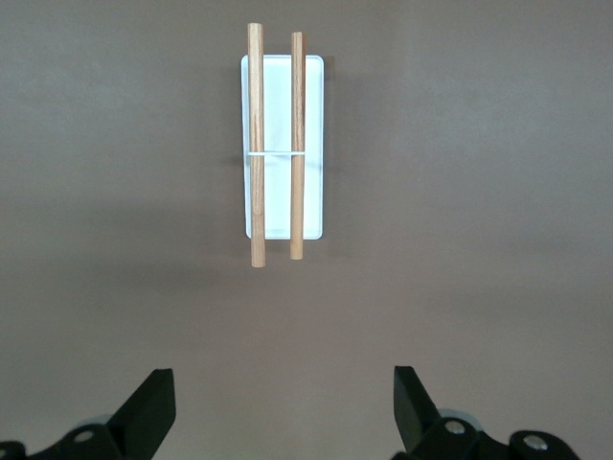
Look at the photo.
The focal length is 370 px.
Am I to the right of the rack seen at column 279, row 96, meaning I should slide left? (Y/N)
Y
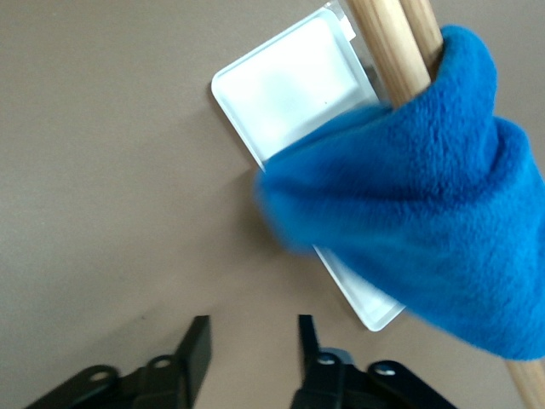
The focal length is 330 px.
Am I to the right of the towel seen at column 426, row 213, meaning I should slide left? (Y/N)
N
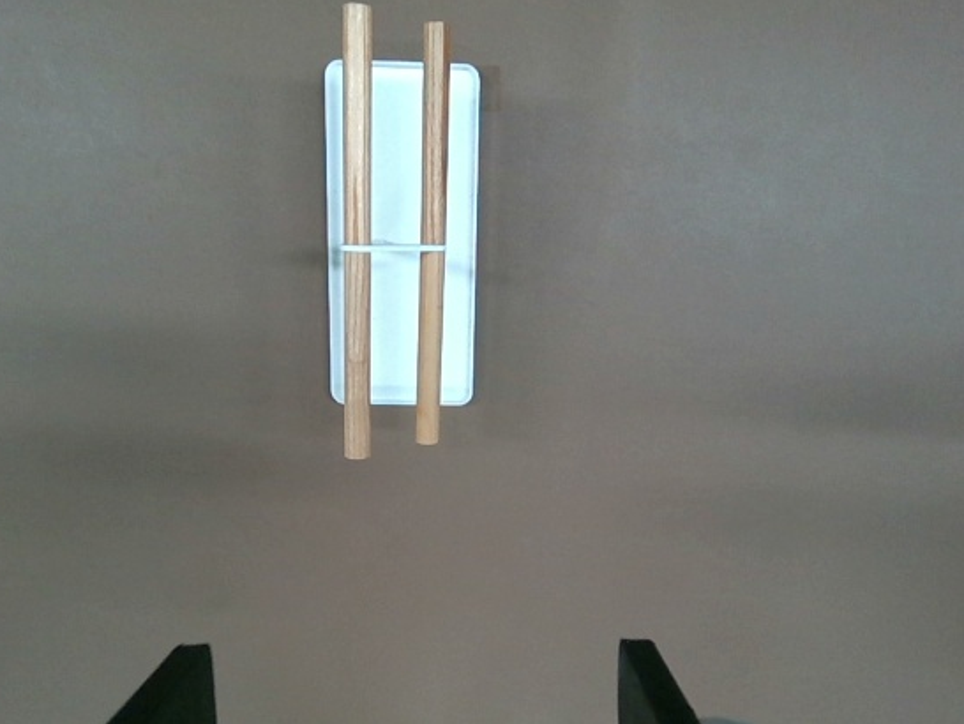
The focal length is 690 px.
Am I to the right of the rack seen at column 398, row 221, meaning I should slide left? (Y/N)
Y
